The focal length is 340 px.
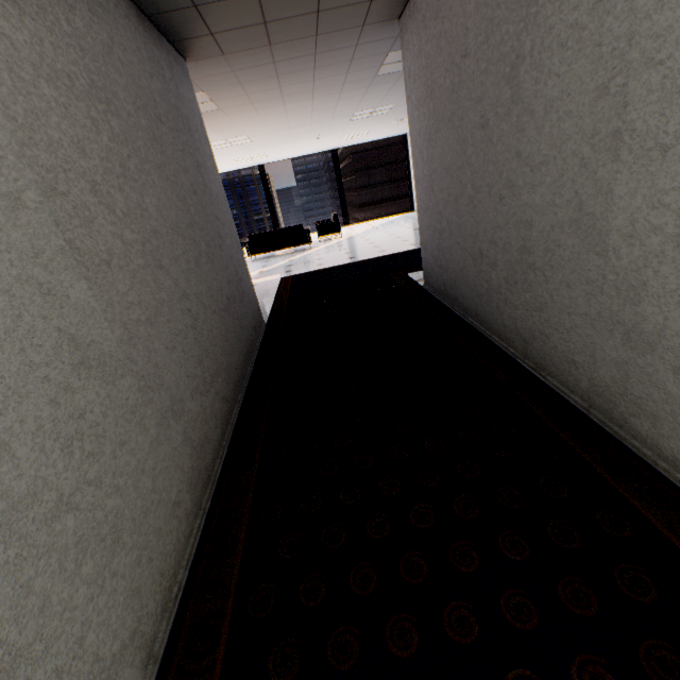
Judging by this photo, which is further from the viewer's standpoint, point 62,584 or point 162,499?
point 162,499

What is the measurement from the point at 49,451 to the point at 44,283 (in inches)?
21.9

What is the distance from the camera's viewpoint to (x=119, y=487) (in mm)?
1300

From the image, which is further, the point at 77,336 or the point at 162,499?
the point at 162,499

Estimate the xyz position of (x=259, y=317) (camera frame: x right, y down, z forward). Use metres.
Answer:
(-1.05, -0.30, 4.46)

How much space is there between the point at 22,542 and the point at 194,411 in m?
1.15

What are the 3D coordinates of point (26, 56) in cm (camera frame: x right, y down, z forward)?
(-120, -108, 130)

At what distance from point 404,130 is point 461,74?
11493mm

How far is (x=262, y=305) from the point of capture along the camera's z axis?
570 centimetres

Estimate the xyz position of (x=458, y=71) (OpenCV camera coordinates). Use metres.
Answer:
(0.93, -2.10, 2.66)

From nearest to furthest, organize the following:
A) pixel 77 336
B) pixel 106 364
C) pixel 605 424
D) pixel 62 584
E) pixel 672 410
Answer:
pixel 62 584 → pixel 77 336 → pixel 106 364 → pixel 672 410 → pixel 605 424

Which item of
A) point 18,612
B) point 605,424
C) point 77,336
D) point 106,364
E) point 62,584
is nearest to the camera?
point 18,612

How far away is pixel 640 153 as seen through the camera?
1390 mm

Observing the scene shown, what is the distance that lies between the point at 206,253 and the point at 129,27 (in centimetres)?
153

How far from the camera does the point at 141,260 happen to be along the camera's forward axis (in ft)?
5.97

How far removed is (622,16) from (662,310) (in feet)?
3.89

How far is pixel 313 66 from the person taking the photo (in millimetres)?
4434

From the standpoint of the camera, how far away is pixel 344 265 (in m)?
7.35

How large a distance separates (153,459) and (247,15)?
143 inches

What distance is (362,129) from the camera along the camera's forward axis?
10281mm

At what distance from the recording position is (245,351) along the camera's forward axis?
3.46 m

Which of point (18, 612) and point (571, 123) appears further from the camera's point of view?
point (571, 123)

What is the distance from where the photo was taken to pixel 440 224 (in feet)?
12.2
